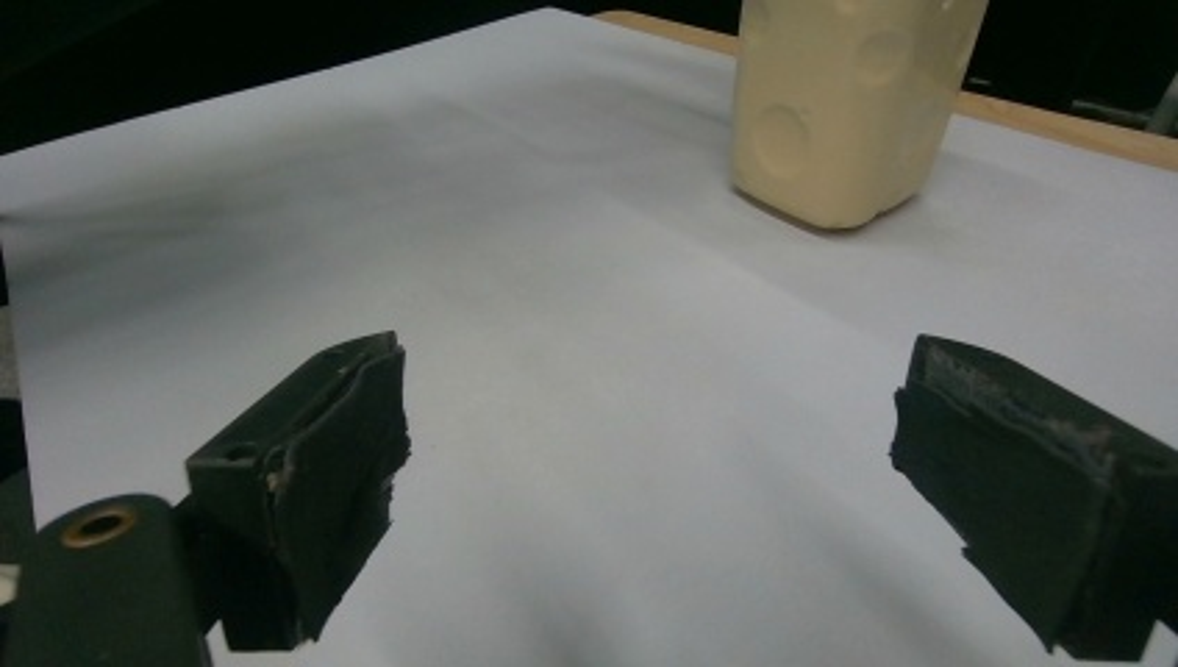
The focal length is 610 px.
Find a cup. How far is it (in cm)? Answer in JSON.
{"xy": [848, 112], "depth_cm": 24.9}
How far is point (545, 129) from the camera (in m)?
0.409
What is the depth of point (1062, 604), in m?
0.066
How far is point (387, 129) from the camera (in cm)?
42.7
